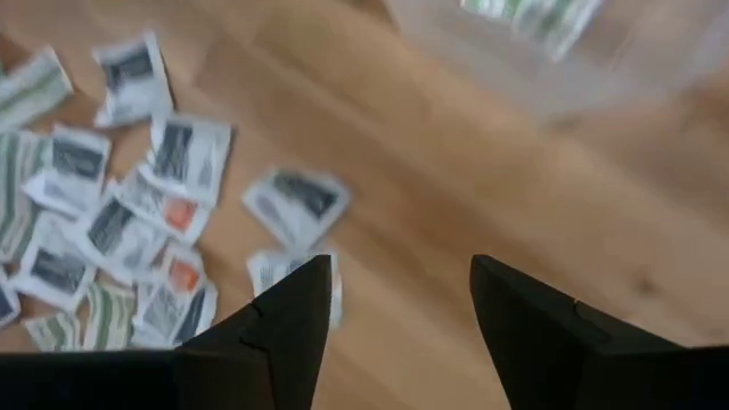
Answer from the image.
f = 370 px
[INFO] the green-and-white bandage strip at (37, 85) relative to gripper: 9.2in to the left, 1.8in up, 6.3in forward.
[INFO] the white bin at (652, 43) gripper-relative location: 5.3in to the right, 2.7in up, 4.4in forward.
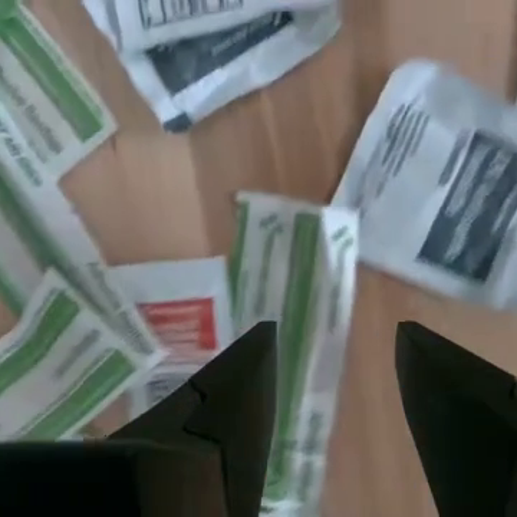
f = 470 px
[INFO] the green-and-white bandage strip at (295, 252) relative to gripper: 0.5in to the left, 0.6in up, 0.7in forward.
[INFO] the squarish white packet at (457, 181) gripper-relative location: 1.1in to the right, 1.3in up, 0.8in forward.
